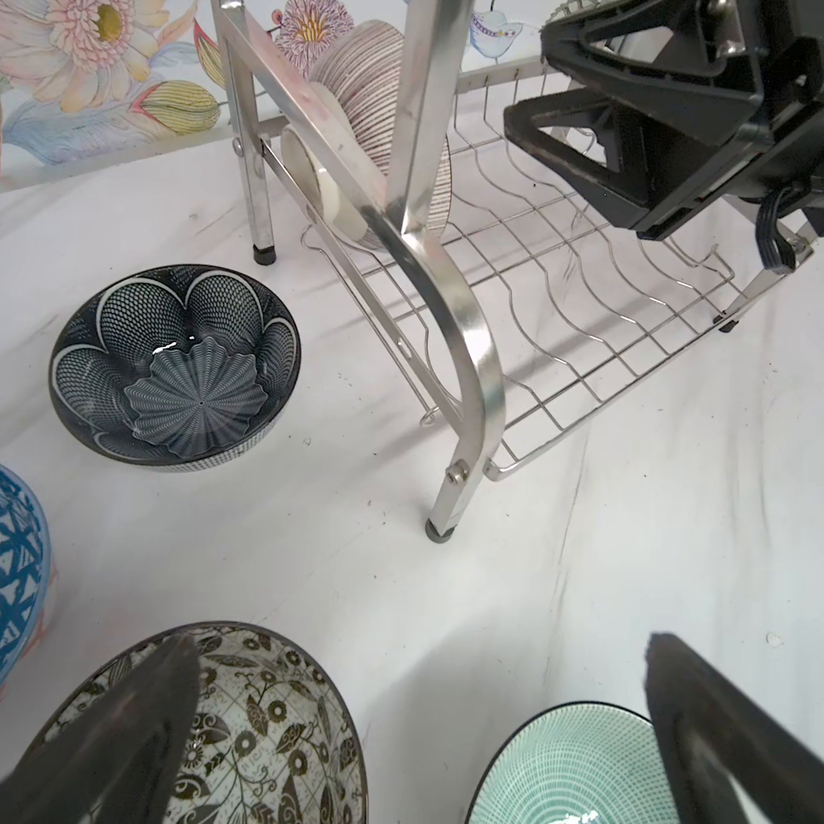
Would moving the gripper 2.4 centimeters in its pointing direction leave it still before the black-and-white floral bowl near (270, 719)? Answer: Yes.
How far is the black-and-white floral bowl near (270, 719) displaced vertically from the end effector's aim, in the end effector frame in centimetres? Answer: Jog 11.8 centimeters down.
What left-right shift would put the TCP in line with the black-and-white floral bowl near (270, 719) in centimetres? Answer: Maybe 6.5 centimeters to the left.
